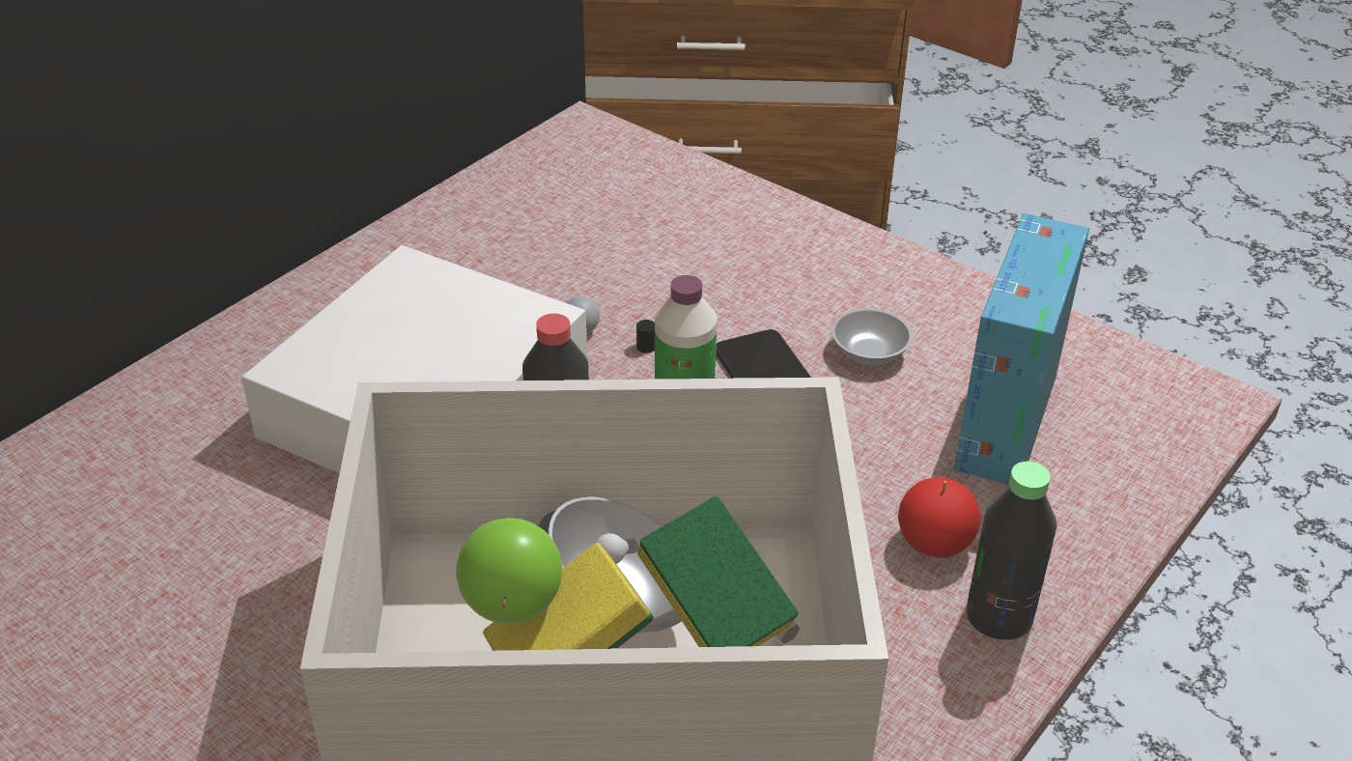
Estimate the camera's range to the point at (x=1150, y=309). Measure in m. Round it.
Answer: 2.8 m
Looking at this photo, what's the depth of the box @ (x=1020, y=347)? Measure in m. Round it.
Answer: 1.3 m
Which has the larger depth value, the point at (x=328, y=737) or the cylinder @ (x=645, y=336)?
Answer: the cylinder @ (x=645, y=336)
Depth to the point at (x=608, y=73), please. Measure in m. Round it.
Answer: 2.7 m
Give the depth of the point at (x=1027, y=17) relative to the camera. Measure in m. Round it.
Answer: 3.7 m
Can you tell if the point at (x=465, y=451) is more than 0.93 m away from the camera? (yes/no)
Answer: yes
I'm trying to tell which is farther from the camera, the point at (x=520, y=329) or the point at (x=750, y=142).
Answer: the point at (x=750, y=142)
